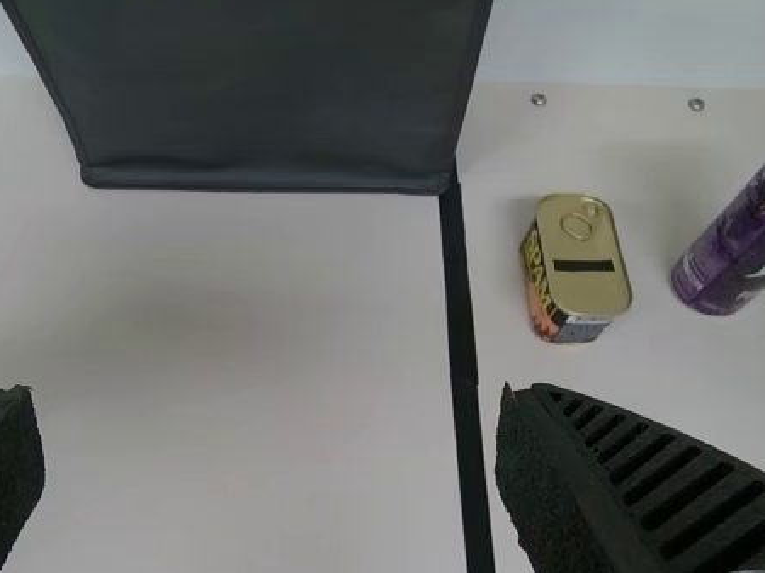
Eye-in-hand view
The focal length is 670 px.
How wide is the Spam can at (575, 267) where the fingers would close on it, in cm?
7 cm
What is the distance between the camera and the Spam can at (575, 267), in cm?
46 cm
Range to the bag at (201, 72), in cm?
45 cm
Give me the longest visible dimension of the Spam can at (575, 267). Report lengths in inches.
4 in
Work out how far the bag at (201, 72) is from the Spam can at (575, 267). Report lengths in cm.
29 cm
